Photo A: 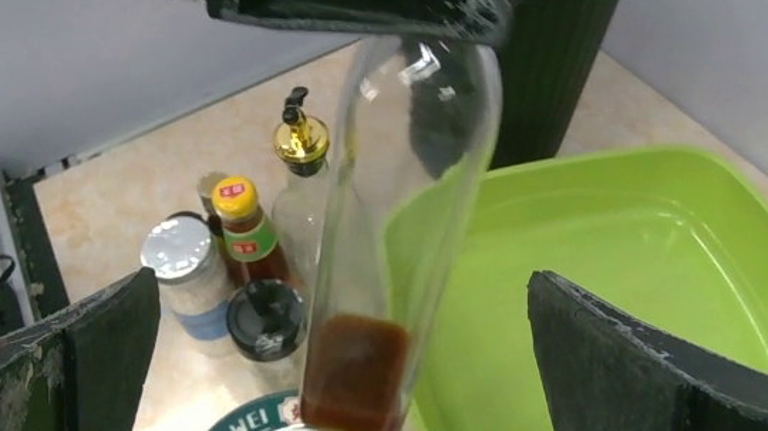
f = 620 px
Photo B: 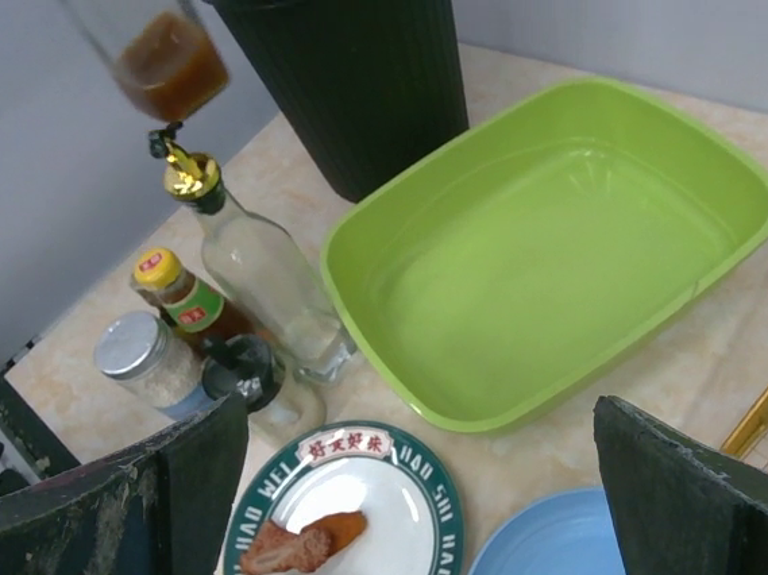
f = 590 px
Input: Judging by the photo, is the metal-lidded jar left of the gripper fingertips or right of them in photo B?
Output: Left.
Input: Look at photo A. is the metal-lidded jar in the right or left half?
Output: Left.
